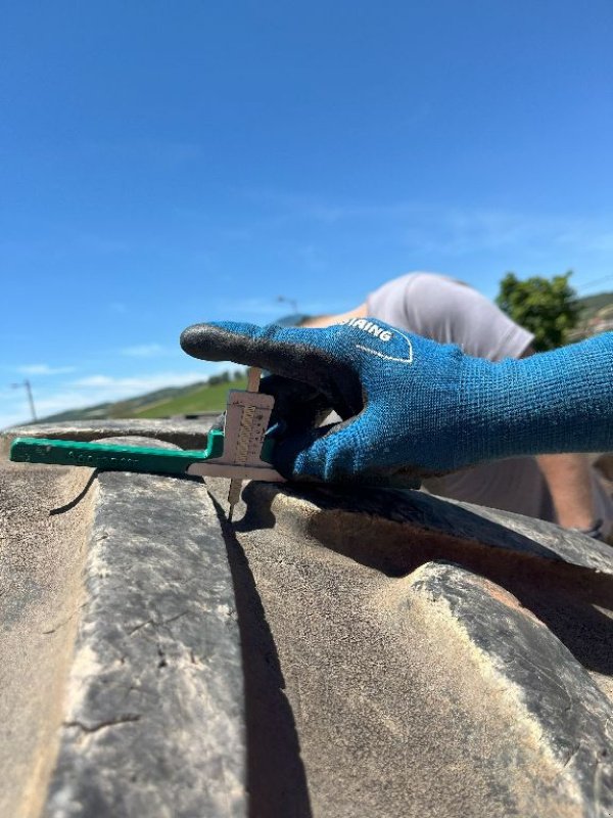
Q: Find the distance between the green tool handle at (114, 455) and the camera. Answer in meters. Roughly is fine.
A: 0.49 meters
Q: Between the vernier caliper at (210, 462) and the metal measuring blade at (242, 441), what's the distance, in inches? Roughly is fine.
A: 1 inch
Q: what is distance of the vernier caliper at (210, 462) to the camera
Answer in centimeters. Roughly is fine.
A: 50 centimeters
